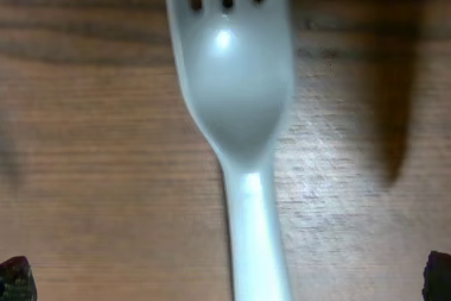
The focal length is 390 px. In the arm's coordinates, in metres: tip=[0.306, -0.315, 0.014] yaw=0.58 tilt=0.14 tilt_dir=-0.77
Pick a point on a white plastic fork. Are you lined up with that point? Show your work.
White plastic fork: at (230, 43)
Where the gripper would land: (216, 214)
Error right in the image ~ 0.003 m
Error up in the image ~ 0.053 m
Image right, in the arm's axes = (cos(yaw), sin(yaw)) = (cos(0.58), sin(0.58)) = (0.836, 0.548)
Image up, in the arm's axes = (-sin(yaw), cos(yaw)) = (-0.548, 0.836)
Move = error right * image right + error up * image up = 0.003 * (0.836, 0.548) + 0.053 * (-0.548, 0.836) = (-0.027, 0.046) m
Target = tip + move = (0.306, -0.315) + (-0.027, 0.046) = (0.279, -0.269) m
Distance to move = sqrt((-0.027)**2 + 0.046**2) = 0.053 m
Lined up (within 0.02 m)? 0.053 >= 0.02, so no
